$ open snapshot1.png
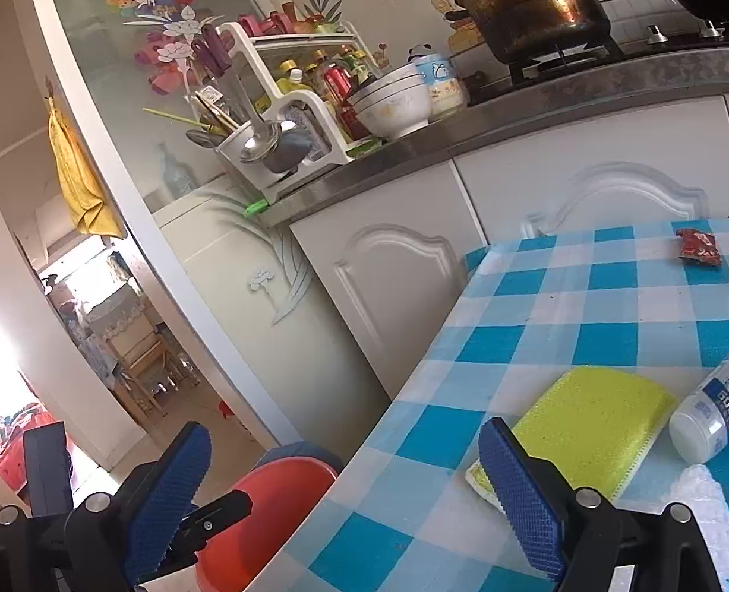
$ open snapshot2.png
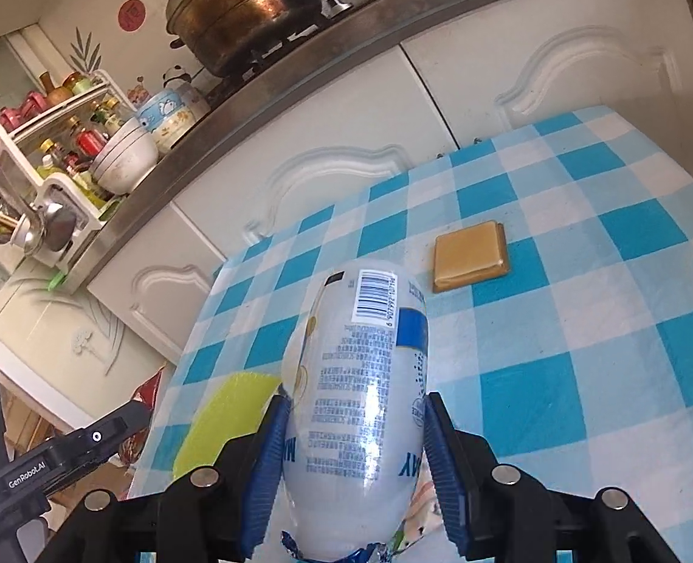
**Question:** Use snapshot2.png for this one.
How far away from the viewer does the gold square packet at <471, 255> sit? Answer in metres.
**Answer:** 0.279

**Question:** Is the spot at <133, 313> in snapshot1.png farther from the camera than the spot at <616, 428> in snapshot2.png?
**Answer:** yep

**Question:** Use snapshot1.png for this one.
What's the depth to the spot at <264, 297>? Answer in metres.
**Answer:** 0.820

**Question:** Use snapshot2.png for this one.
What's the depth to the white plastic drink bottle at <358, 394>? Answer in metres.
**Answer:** 0.098

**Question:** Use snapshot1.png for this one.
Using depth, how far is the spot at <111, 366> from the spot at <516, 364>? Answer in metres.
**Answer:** 2.691

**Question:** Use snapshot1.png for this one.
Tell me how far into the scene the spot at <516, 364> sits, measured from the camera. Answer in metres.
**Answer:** 0.294

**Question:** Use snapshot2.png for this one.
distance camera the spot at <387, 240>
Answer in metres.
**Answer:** 0.377

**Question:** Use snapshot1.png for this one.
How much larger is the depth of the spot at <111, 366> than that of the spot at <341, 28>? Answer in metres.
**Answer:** 1.330

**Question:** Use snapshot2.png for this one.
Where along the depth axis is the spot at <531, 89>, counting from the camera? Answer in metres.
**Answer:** 0.375

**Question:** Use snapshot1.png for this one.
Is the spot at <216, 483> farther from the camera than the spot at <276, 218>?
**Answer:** yep

